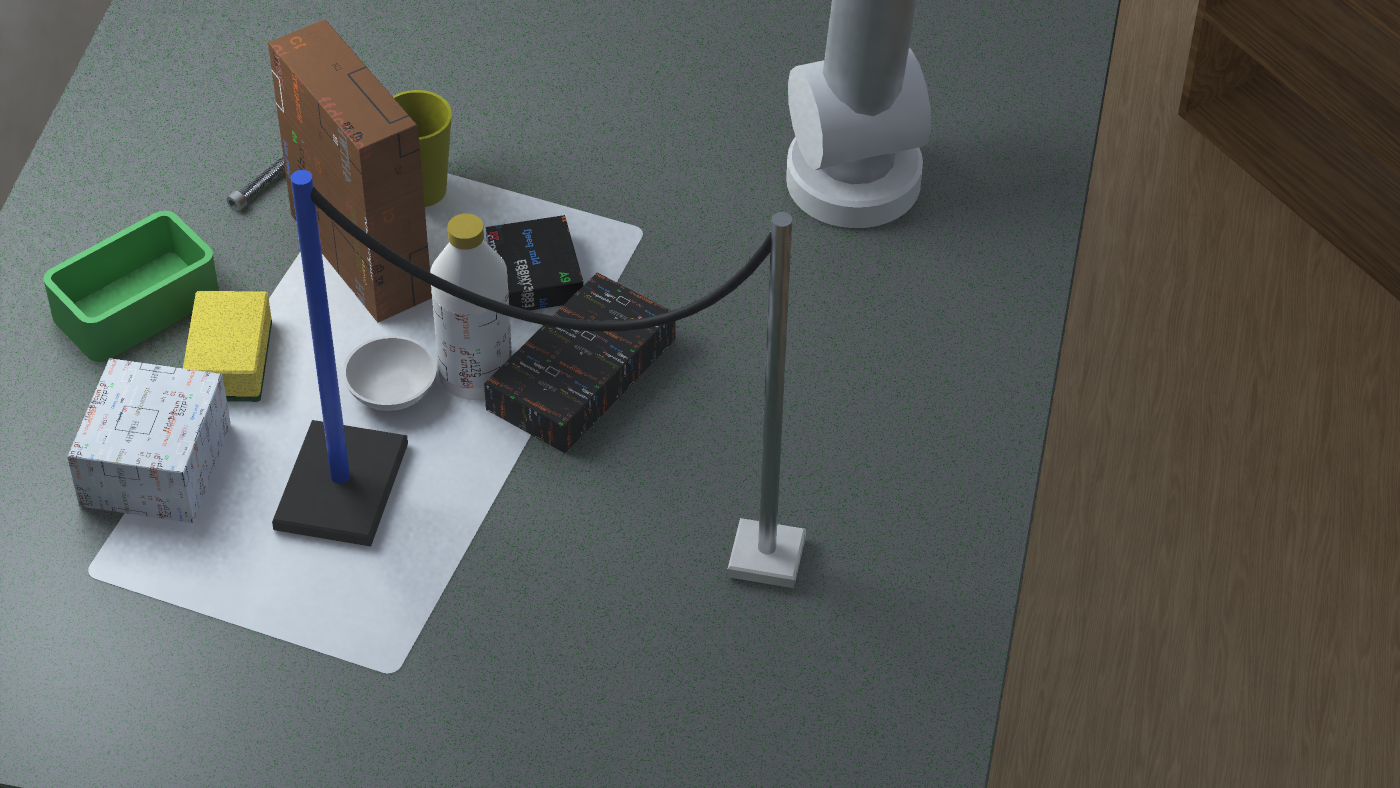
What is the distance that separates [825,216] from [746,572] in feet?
1.404

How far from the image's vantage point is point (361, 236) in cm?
218.5

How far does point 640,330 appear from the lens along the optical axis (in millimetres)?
2505

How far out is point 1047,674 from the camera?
334.4cm

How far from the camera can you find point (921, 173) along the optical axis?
2.654m

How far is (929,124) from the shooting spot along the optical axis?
2.589 metres

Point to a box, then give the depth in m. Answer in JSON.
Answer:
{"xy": [577, 365], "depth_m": 2.476}

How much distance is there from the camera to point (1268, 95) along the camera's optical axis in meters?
4.000

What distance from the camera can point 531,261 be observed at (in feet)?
8.439

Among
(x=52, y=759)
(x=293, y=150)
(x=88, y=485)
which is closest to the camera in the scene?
(x=52, y=759)

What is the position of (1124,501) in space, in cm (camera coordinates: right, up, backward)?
(52.6, -13.3, -352.1)

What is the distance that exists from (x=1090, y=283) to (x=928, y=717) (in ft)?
5.193

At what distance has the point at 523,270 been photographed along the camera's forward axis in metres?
2.564

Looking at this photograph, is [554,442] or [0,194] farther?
[0,194]

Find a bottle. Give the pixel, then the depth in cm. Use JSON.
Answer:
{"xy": [465, 324], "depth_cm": 242.5}

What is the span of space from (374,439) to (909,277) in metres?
0.519

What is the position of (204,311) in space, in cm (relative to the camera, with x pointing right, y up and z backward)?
(-43.8, 7.3, -251.0)

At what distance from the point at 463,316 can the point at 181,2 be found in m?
0.627

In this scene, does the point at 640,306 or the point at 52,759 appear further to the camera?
the point at 640,306
